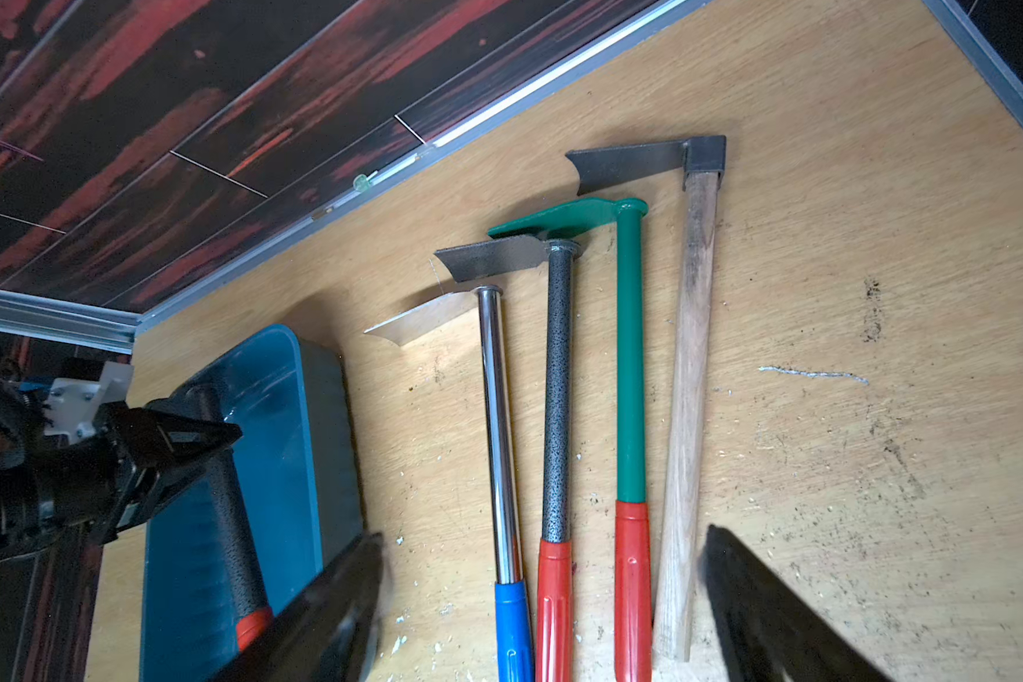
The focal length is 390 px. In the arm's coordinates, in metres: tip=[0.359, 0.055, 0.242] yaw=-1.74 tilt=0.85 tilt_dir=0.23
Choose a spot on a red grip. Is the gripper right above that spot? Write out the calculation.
Red grip: pixel (631, 513)
Going straight down, the gripper lands at: (654, 491)
Error right in the image ~ -0.014 m
Error up in the image ~ -0.014 m
Image right, in the arm's axes = (cos(yaw), sin(yaw)) = (cos(-1.74), sin(-1.74)) = (-0.168, -0.986)
Image up, in the arm's axes = (-sin(yaw), cos(yaw)) = (0.986, -0.168)
Move = error right * image right + error up * image up = -0.014 * (-0.168, -0.986) + (-0.014) * (0.986, -0.168) = (-0.011, 0.016) m
Goal = tip + move = (0.359, 0.055) + (-0.011, 0.016) = (0.348, 0.071) m
Length of the move = sqrt((-0.011)**2 + 0.016**2) = 0.019 m
Lined up (within 0.02 m)? 0.019 < 0.02, so yes
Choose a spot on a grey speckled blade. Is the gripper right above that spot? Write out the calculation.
Grey speckled blade: pixel (492, 257)
Going straight down, the gripper lands at: (654, 491)
Error right in the image ~ -0.122 m
Error up in the image ~ 0.186 m
Image right, in the arm's axes = (cos(yaw), sin(yaw)) = (cos(-1.74), sin(-1.74)) = (-0.168, -0.986)
Image up, in the arm's axes = (-sin(yaw), cos(yaw)) = (0.986, -0.168)
Move = error right * image right + error up * image up = -0.122 * (-0.168, -0.986) + 0.186 * (0.986, -0.168) = (0.204, 0.089) m
Goal = tip + move = (0.359, 0.055) + (0.204, 0.089) = (0.563, 0.144) m
Length of the move = sqrt(0.204**2 + 0.089**2) = 0.223 m
Lined up (within 0.02 m)? 0.223 >= 0.02, so no
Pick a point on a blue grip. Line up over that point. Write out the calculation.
Blue grip: pixel (511, 601)
Going straight down, the gripper lands at: (654, 491)
Error right in the image ~ -0.111 m
Error up in the image ~ -0.078 m
Image right, in the arm's axes = (cos(yaw), sin(yaw)) = (cos(-1.74), sin(-1.74)) = (-0.168, -0.986)
Image up, in the arm's axes = (-sin(yaw), cos(yaw)) = (0.986, -0.168)
Move = error right * image right + error up * image up = -0.111 * (-0.168, -0.986) + (-0.078) * (0.986, -0.168) = (-0.058, 0.123) m
Goal = tip + move = (0.359, 0.055) + (-0.058, 0.123) = (0.301, 0.178) m
Length of the move = sqrt((-0.058)**2 + 0.123**2) = 0.136 m
Lined up before the move (within 0.02 m)? 0.136 >= 0.02, so no
